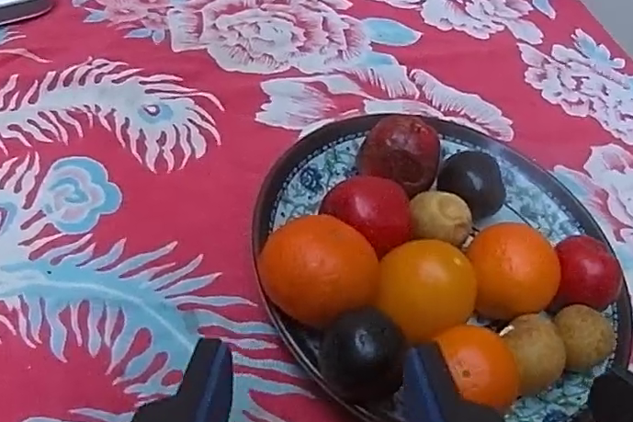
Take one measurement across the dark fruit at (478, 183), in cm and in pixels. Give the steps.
Physical size ≈ 2.8 cm
Endpoints: (449, 159), (503, 204)
Size in the image = √((503 - 449)² + (204 - 159)²) = 70 px
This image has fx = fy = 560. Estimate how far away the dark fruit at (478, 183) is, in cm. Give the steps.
Depth = focal length · physical size / size in the image = 560 · 2.8 / 70 = 22.4 cm
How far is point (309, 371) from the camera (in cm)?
15.1
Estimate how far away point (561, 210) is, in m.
0.228
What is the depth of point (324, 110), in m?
0.255
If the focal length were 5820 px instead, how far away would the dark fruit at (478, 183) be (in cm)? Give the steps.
Depth = focal length · physical size / size in the image = 5820 · 2.8 / 70 = 232.8 cm
